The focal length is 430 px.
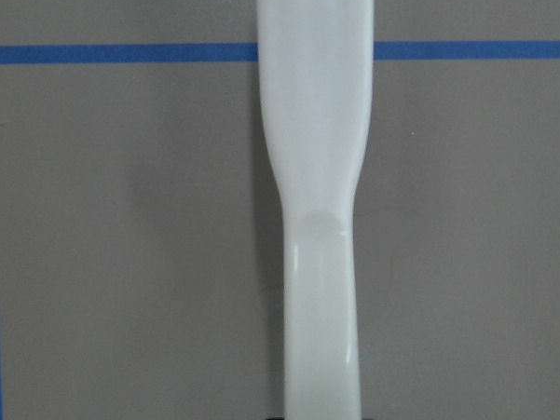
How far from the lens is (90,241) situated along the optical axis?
0.831 feet

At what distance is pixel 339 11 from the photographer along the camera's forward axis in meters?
0.152

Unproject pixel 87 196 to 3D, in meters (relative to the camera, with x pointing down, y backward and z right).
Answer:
(-0.008, -0.252, -0.112)

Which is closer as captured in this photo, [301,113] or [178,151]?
[301,113]

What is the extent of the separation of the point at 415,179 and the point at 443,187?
1.8 centimetres

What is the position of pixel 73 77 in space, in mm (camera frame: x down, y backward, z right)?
(-76, -247, -118)

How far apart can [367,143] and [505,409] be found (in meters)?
0.182

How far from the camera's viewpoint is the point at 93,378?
0.258 metres

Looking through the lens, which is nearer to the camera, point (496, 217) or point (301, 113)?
point (301, 113)

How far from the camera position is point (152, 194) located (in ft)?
0.826

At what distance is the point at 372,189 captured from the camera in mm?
252

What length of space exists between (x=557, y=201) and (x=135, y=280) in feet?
0.831

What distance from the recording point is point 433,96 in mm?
248

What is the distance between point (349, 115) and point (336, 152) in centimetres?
1.4

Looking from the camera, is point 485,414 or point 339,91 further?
point 485,414

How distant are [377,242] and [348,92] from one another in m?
0.122

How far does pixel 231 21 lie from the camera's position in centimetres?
24.6

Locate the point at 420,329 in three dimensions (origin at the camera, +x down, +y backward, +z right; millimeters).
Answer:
(71, -257, 84)

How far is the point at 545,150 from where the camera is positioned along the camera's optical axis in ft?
0.821

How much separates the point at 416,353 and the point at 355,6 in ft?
0.650

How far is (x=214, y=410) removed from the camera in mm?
260
